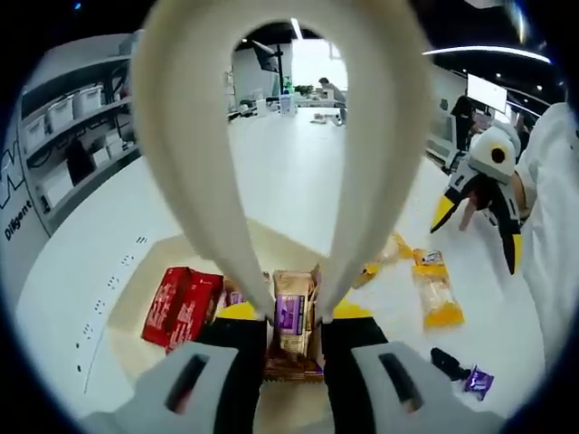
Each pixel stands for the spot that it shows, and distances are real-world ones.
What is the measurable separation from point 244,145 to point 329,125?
1.393 ft

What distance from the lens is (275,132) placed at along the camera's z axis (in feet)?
2.215

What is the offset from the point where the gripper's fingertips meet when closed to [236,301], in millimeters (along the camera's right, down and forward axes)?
(-42, 16, 9)

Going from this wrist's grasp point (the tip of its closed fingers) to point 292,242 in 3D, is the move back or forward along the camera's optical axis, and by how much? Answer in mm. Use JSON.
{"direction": "forward", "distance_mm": 46}

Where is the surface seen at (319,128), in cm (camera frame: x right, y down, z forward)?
(10.5, -35.4, 71.0)

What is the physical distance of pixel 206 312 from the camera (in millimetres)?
128

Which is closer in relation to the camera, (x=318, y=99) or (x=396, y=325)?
(x=396, y=325)

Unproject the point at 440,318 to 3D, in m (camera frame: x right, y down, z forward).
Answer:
(0.125, 0.087, 0.109)

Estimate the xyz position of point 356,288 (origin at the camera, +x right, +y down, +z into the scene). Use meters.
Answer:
(0.058, 0.067, 0.161)

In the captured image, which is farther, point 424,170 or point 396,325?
point 424,170

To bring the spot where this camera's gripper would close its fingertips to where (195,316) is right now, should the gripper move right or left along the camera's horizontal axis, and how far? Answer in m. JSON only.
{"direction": "left", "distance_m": 0.074}

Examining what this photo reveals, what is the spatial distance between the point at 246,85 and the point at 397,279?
15.029 feet

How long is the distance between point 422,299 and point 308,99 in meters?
3.307

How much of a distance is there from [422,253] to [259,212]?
216 millimetres

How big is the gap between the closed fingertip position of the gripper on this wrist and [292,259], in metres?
0.047

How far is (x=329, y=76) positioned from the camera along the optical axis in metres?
3.275

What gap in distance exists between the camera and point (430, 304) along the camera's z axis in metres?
0.123

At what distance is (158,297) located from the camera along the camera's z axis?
12.9 cm

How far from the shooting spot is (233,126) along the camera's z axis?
881mm

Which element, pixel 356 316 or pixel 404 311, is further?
pixel 404 311

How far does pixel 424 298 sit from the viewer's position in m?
0.132

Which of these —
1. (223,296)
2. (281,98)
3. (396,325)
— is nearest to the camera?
(396,325)

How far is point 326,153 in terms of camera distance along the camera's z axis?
0.454 m

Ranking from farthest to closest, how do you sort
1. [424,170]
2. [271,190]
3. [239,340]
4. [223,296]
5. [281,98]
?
[281,98] > [424,170] > [271,190] > [223,296] > [239,340]

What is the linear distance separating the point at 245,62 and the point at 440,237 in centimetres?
469.8

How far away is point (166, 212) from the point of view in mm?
274

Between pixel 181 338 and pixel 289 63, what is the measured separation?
4650mm
